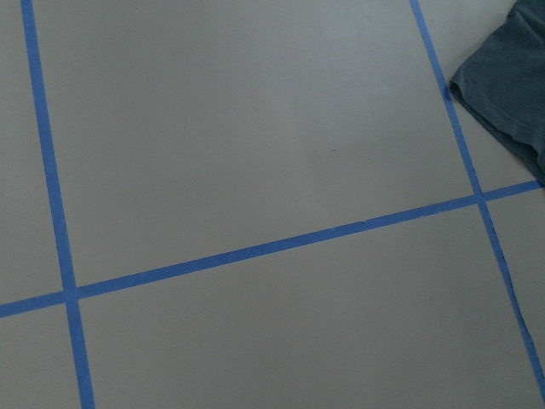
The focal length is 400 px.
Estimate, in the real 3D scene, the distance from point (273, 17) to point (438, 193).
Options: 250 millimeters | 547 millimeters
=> 250 millimeters
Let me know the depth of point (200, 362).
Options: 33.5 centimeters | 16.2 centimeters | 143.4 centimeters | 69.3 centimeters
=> 33.5 centimeters
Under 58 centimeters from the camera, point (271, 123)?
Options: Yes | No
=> Yes
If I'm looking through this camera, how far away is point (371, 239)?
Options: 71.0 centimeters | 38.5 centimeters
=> 38.5 centimeters
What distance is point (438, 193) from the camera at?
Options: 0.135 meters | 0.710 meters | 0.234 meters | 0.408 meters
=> 0.408 meters
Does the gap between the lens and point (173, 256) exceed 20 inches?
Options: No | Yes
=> No
